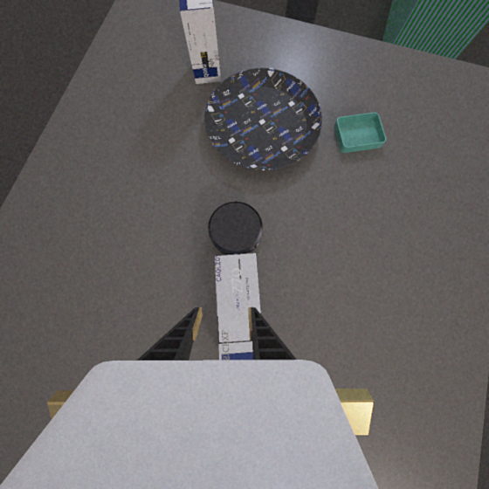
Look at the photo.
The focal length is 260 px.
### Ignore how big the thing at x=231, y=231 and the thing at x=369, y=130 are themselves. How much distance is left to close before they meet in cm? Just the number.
19.7

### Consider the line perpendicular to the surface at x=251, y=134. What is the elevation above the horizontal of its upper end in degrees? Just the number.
90

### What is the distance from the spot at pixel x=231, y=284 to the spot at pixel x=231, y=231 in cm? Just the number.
8.3

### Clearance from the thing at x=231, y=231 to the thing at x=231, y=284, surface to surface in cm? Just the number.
0.5

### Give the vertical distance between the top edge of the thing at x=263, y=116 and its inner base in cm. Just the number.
1.9

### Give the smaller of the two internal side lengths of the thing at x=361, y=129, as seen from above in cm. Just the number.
5.8

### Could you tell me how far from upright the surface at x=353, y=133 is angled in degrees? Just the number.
90

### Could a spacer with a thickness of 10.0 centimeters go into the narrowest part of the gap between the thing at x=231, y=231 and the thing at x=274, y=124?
No

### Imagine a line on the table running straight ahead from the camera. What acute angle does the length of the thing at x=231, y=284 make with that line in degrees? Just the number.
4

